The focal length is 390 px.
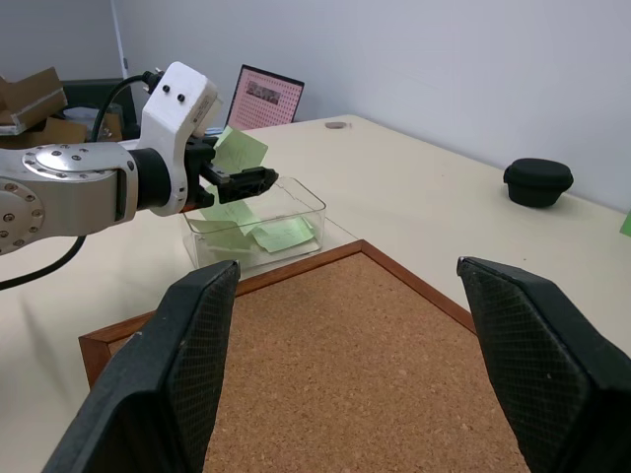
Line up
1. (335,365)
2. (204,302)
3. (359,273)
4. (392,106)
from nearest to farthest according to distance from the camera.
(204,302) → (335,365) → (359,273) → (392,106)

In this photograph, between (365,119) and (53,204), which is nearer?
(53,204)

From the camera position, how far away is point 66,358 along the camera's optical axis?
0.291 meters

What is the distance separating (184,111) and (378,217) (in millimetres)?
304

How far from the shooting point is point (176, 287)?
78mm

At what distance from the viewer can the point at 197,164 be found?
0.314 metres

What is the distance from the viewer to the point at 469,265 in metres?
0.099

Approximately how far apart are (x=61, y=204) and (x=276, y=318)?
0.177m

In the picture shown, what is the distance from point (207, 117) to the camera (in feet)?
0.962

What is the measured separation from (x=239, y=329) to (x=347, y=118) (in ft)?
2.352

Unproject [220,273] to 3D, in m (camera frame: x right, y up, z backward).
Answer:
(-0.021, -0.008, -0.090)

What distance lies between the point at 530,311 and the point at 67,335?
13.47 inches

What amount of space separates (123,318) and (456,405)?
0.881ft

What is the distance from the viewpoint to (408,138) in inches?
31.97

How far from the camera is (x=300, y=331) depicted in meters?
0.313

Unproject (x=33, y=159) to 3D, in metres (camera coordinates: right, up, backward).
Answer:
(-0.173, 0.049, -0.239)

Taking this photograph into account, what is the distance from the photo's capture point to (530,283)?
7.6cm

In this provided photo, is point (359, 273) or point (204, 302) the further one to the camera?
point (359, 273)

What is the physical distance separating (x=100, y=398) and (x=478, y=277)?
8.2 centimetres

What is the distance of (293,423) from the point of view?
24.3 centimetres

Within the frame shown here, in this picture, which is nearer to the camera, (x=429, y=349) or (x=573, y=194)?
(x=429, y=349)

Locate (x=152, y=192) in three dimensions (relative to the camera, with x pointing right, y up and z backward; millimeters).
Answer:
(-118, 33, -288)

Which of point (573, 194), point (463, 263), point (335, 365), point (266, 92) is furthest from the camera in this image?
point (266, 92)
